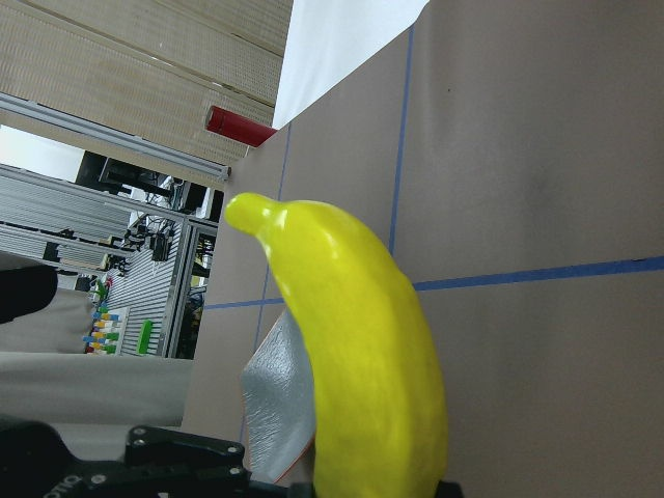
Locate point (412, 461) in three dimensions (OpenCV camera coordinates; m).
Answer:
(0.022, 0.060, 0.134)

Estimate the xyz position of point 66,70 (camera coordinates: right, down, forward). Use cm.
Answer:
(-95.5, -63.8, 171.6)

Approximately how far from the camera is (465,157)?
0.546 meters

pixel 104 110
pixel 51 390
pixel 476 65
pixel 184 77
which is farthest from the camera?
pixel 184 77

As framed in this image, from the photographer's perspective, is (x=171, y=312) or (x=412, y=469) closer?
(x=412, y=469)

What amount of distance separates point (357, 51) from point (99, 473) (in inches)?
41.33

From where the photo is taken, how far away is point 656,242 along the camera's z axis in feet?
1.148

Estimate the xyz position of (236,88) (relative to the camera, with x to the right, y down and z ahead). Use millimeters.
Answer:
(-404, -666, 2008)

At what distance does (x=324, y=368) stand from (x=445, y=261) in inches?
16.27

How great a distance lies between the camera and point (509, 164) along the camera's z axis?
19.14 inches

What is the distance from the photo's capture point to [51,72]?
1695 mm

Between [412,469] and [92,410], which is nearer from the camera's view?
[412,469]

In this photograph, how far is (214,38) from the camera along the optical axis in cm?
205.7

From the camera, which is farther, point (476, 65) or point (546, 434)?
point (476, 65)

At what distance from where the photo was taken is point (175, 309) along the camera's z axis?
183.0 centimetres

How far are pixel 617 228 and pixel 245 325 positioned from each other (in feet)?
2.527

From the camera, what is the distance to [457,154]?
559 mm

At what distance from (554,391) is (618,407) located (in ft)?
0.170

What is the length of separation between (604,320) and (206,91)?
187.6 cm

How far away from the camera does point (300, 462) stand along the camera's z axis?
2.207 ft

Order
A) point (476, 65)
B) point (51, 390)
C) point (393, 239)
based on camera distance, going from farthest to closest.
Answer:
point (51, 390), point (393, 239), point (476, 65)

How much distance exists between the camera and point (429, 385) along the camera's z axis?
0.141 metres

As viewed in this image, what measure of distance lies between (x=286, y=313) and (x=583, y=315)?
42.5 cm
